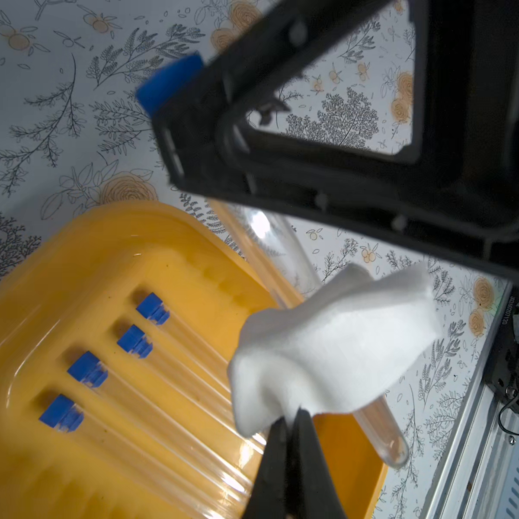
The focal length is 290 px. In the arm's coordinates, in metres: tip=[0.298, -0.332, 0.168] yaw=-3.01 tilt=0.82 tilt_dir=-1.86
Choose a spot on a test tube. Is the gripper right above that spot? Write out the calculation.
Test tube: pixel (65, 417)
Spot straight below the gripper: (212, 376)
Offset right in the image ≈ -0.087 m
Offset up in the image ≈ -0.018 m
Image right, in the arm's axes = (cos(yaw), sin(yaw)) = (cos(-3.01), sin(-3.01)) = (-0.991, -0.131)
Image up, in the arm's axes = (-sin(yaw), cos(yaw)) = (0.131, -0.991)
Move = offset right × image right + offset up × image up = -0.087 × (-0.991, -0.131) + (-0.018) × (0.131, -0.991) = (0.084, 0.029) m
New position = tip + move = (0.298, -0.332) + (0.084, 0.029) = (0.382, -0.303) m
Distance to move = √(0.084² + 0.029²) = 0.089 m
Lined up (within 0.02 m)? 0.089 ≥ 0.02, so no
